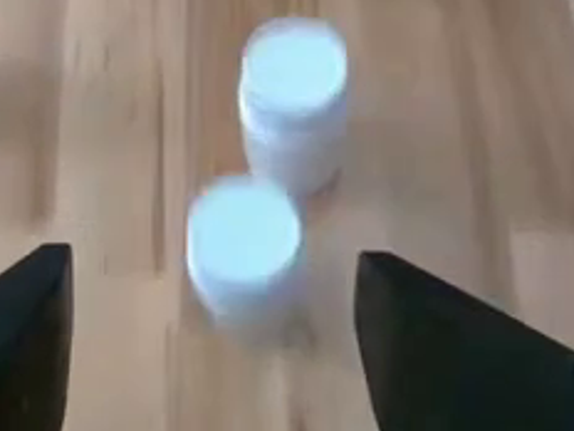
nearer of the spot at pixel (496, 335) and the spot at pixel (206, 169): spot at pixel (496, 335)
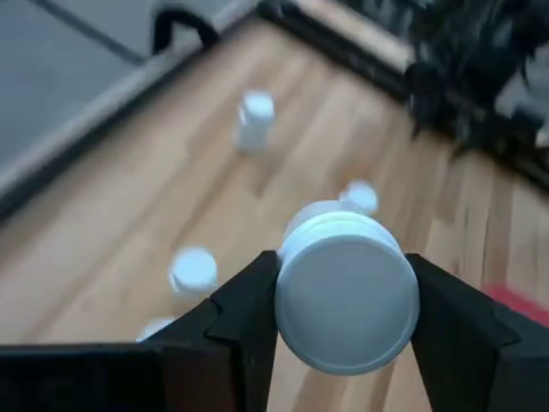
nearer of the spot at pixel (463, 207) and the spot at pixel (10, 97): spot at pixel (463, 207)
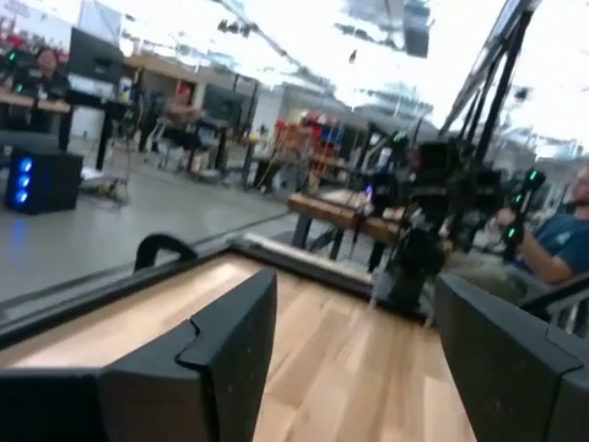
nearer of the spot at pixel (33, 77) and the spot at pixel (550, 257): spot at pixel (550, 257)
